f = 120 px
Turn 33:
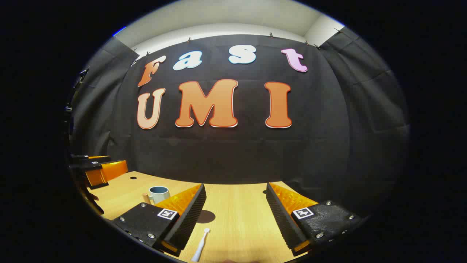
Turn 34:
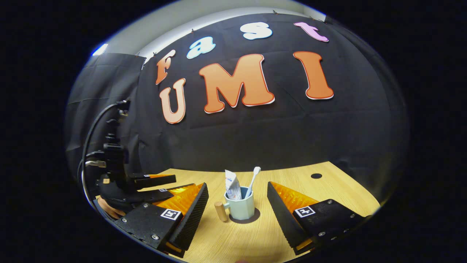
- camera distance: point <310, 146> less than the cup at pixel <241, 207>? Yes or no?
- No.
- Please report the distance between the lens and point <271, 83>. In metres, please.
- Approximately 0.466 meters.
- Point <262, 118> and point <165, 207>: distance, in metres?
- Approximately 0.516 meters.
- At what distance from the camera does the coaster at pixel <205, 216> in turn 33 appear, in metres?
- Approximately 0.305 meters.
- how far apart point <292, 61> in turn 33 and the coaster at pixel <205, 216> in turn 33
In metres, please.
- Approximately 1.084 meters.
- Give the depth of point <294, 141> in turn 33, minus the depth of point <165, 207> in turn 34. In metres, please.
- 0.537 meters.
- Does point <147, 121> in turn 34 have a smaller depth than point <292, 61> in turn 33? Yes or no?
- No.
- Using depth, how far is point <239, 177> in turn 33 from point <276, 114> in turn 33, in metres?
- Approximately 0.450 meters.
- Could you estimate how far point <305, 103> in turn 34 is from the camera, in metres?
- Approximately 0.442 meters.
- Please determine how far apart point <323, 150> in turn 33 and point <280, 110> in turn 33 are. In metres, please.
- Approximately 0.435 meters.
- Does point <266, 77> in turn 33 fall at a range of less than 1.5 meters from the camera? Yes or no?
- Yes.
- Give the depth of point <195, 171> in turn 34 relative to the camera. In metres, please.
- Approximately 0.722 meters.
